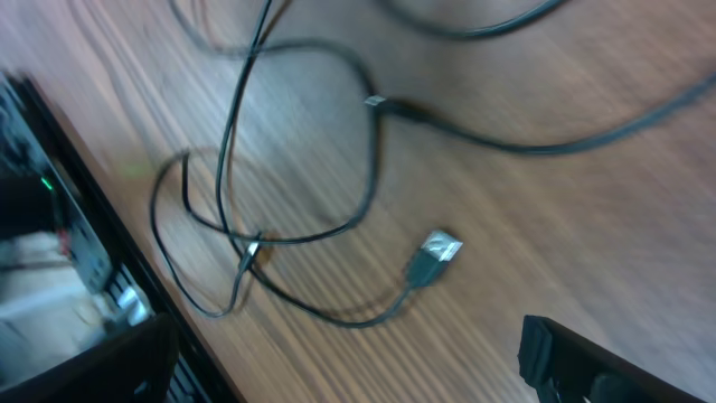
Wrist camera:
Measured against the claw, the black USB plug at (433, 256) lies right.
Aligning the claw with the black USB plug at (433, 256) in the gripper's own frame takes 1.6 inches to the right and 1.2 inches down.
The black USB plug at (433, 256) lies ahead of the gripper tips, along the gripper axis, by 3.3 inches.
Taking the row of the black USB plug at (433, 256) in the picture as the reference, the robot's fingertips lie below it.
